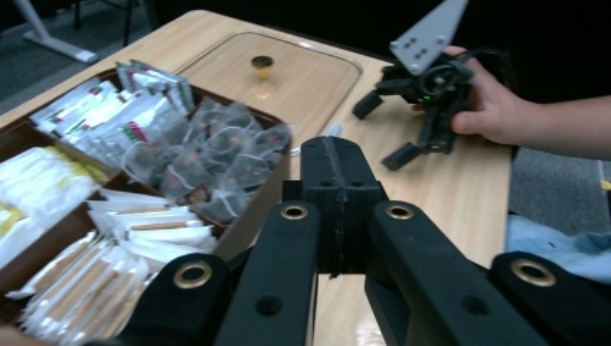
distance from the spot at pixel column 38, row 196 to the box @ column 22, row 133 ... 8cm.
distance from the spot at pixel column 146, row 167 to the spot at pixel column 275, row 39 ... 37cm.
the box @ column 22, row 133 distance from lens ... 31cm.
